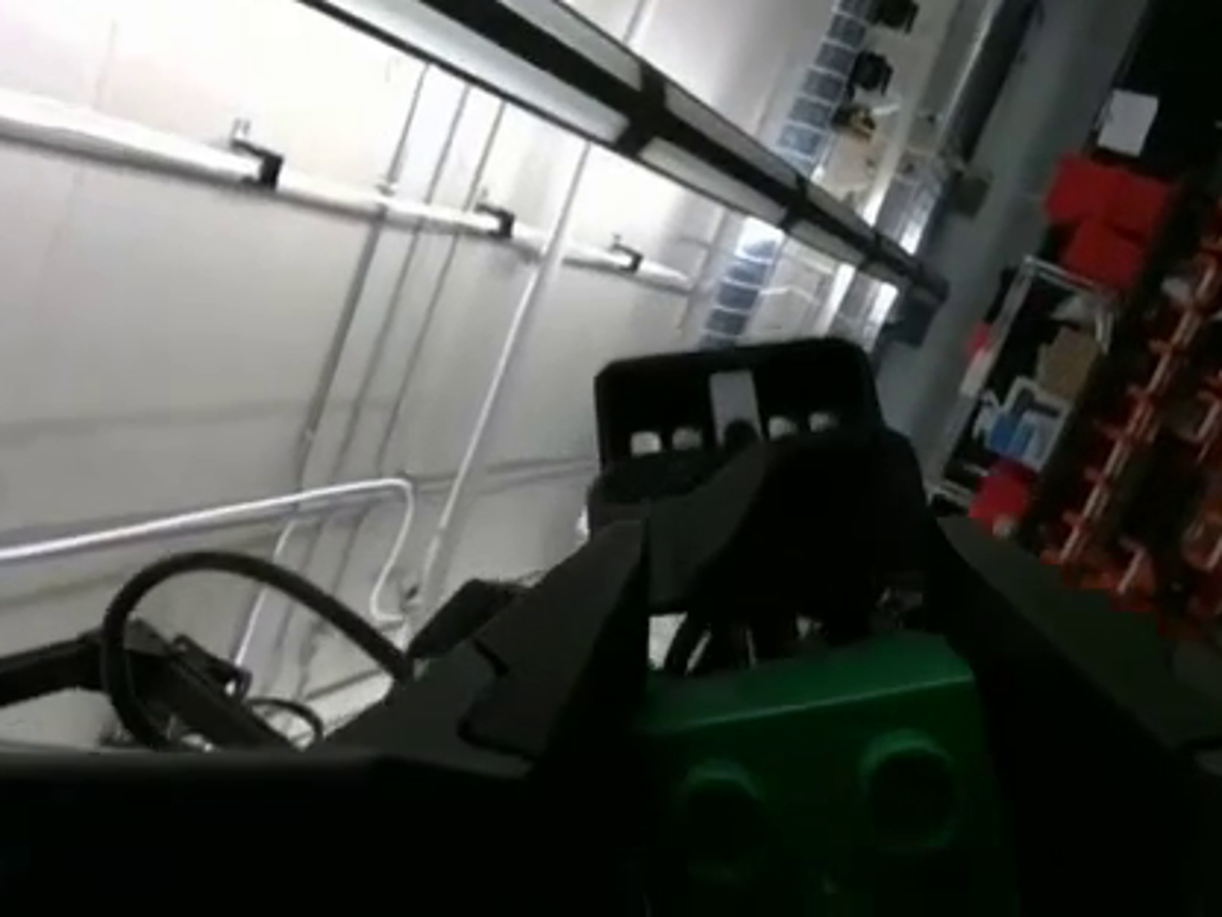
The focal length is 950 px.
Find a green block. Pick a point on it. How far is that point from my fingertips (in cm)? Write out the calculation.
Where the fingertips would meet: pixel (783, 557), depth ≈ 10.9 cm
Green block: pixel (821, 745), depth ≈ 8.2 cm
Forward = object depth - fingertip depth = 8.2 - 10.9 = -2.7 cm
Right of the fingertips ≈ 0.1 cm
Down from the fingertips ≈ 1.2 cm
Distance = √(forward² + right² + down²) = √((-2.7)² + 0.1² + 1.2²) = 3.0 cm
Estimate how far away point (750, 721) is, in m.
0.082
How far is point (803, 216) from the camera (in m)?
3.309
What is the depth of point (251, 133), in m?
2.214
